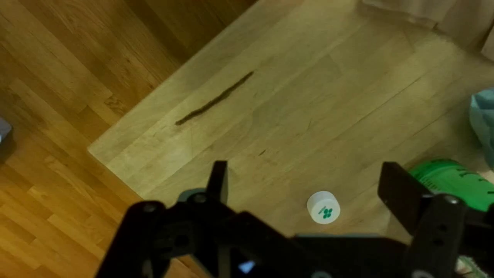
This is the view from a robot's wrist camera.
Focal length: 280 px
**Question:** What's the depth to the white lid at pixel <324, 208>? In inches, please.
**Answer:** 11 inches.

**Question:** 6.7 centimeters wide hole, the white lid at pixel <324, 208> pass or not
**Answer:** Yes.

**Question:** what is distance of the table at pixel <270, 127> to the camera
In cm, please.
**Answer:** 26 centimeters.

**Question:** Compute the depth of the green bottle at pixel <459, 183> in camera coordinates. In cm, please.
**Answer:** 24 centimeters.

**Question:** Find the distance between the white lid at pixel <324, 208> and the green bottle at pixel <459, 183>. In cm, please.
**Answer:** 11 centimeters.

